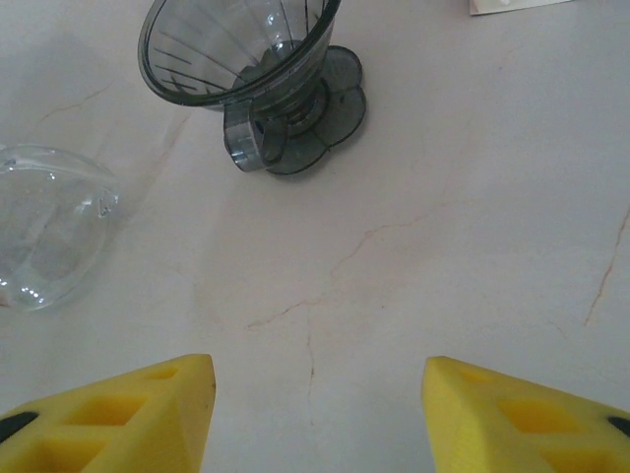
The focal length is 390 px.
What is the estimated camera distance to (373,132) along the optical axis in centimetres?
22.5

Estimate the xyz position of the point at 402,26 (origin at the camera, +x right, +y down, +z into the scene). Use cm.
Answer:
(5.7, -13.3, 24.4)

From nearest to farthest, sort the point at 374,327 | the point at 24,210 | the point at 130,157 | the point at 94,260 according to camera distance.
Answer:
the point at 374,327 → the point at 24,210 → the point at 94,260 → the point at 130,157

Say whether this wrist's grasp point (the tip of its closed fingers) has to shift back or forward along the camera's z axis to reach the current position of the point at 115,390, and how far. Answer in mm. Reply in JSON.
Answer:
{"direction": "back", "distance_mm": 22}

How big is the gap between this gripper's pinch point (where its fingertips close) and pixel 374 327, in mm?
100

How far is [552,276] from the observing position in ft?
0.557

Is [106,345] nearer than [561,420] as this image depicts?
No

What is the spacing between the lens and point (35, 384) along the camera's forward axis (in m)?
0.248

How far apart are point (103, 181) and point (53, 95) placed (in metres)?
0.146

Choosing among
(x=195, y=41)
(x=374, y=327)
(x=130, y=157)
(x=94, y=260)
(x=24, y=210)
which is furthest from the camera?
(x=130, y=157)

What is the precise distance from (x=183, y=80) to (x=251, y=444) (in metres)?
0.187

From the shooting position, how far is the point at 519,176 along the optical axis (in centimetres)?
18.9

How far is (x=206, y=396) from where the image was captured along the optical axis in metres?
0.088

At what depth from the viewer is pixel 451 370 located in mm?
81

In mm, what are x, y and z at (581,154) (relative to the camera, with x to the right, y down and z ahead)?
(128, -39, 183)

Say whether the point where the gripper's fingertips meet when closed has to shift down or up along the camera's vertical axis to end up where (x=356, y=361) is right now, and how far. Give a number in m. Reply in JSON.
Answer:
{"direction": "down", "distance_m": 0.026}

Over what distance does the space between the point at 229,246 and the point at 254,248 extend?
0.056ft

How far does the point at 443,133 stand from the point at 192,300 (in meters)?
0.172

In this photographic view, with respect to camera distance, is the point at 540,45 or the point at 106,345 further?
the point at 106,345

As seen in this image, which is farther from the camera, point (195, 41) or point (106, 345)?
point (106, 345)

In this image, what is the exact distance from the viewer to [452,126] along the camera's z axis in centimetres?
21.0

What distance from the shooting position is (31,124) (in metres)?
0.349

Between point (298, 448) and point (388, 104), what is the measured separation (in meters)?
0.191

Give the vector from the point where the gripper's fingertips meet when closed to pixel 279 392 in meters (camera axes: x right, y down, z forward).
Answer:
(-0.018, 0.045, 0.100)

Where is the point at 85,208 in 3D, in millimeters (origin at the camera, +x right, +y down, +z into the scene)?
(-167, -21, 281)

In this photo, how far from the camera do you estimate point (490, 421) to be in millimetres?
62

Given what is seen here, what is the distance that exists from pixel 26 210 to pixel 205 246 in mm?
112
